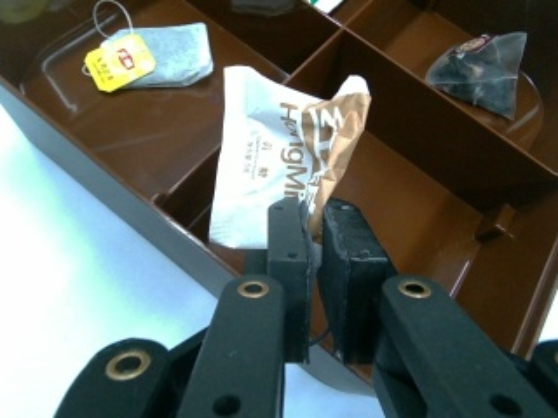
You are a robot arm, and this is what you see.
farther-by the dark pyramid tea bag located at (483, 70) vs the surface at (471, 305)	54 millimetres
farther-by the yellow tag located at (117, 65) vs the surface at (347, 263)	122 millimetres
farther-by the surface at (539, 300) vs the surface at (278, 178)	31 millimetres
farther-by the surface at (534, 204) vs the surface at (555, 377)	126 millimetres
